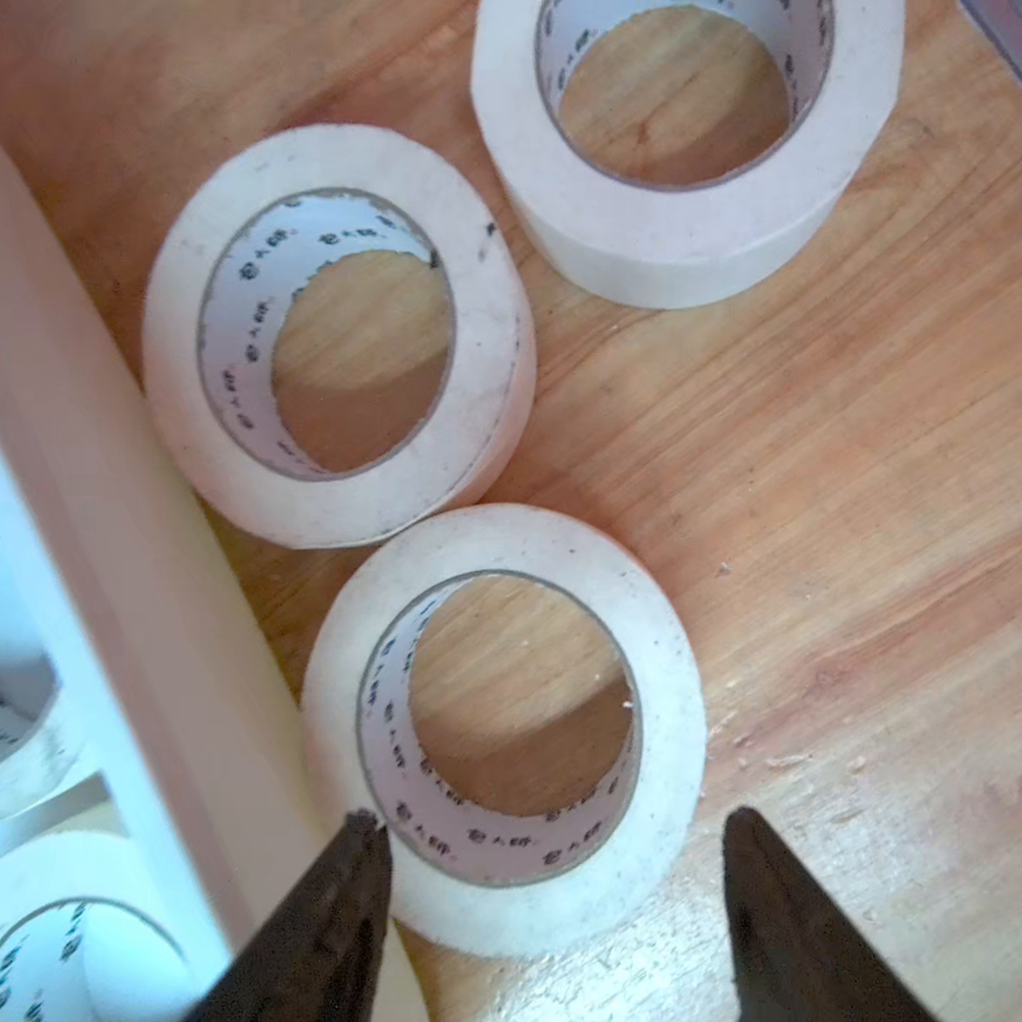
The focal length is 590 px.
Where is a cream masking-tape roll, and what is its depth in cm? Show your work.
Position in the image: (328, 193)
Edge pixels: (251, 146), (411, 523)
Apparent size = √((411 − 251)² + (523 − 146)²) = 410 px
True size ≈ 11.7 cm
Distance from the camera = focal length × true size ÷ apparent size = 590 × 11.7 ÷ 410 = 16.8 cm
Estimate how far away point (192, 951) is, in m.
0.110
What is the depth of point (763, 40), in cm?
19.3
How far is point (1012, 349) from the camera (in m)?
0.183
